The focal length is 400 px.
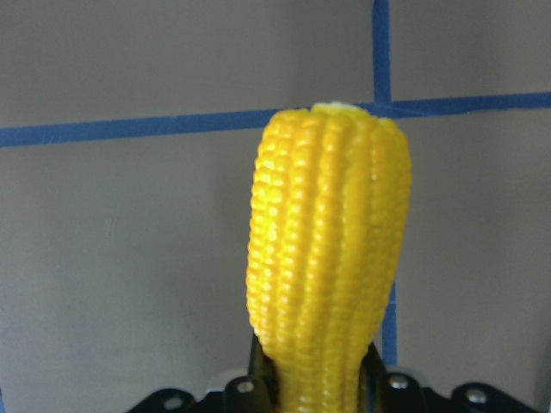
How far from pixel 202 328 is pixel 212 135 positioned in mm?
114

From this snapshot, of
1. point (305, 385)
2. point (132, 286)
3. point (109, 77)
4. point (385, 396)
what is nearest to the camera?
point (385, 396)

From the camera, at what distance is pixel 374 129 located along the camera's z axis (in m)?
0.12

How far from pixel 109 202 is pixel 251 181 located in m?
0.08

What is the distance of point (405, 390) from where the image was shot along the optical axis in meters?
0.11

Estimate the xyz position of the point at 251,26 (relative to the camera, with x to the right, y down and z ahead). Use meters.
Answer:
(-0.015, -0.096, 0.212)

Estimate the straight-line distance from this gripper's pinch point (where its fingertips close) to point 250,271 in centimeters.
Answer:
4.9

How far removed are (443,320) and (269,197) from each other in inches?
7.31

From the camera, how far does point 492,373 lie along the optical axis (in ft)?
0.87

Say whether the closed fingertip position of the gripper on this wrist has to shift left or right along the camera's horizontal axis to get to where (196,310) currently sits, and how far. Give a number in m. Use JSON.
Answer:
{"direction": "left", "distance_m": 0.061}

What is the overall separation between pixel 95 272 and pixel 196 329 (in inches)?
2.64

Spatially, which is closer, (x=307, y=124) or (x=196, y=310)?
(x=307, y=124)

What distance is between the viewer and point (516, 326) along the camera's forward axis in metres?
0.26

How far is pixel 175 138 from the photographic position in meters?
0.22

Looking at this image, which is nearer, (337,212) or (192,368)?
(337,212)

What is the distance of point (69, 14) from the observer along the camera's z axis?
0.20 meters

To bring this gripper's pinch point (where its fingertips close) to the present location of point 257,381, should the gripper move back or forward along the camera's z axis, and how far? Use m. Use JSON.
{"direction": "back", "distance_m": 0.046}

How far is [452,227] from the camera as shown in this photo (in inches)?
9.62

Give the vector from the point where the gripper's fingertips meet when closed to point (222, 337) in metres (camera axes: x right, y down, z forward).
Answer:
(-0.046, 0.022, 0.081)

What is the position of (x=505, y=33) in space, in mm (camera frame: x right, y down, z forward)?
(130, -99, 227)

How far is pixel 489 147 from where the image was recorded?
238 millimetres

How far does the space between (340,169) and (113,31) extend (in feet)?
0.52

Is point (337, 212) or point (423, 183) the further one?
point (423, 183)

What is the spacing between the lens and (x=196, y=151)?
220mm

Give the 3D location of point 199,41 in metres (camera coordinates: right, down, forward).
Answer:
(-0.042, -0.087, 0.211)

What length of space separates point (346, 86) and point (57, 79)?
154mm

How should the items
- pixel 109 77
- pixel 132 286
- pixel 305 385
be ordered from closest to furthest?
pixel 305 385 < pixel 109 77 < pixel 132 286
